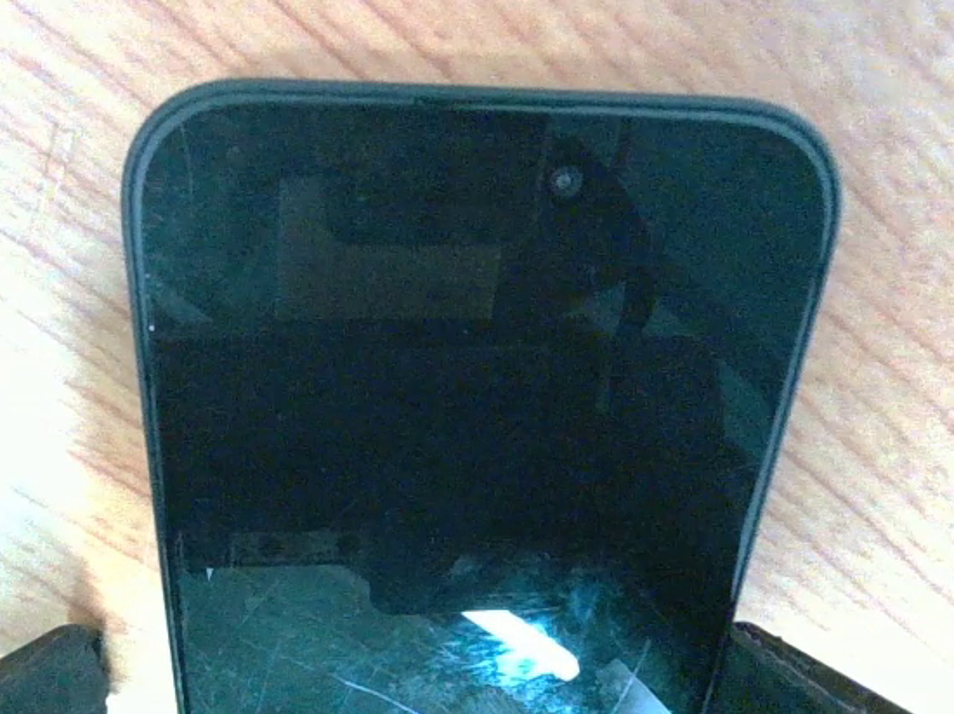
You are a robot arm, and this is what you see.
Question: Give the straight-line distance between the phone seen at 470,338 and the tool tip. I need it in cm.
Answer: 4.9

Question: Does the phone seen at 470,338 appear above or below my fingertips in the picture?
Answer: above

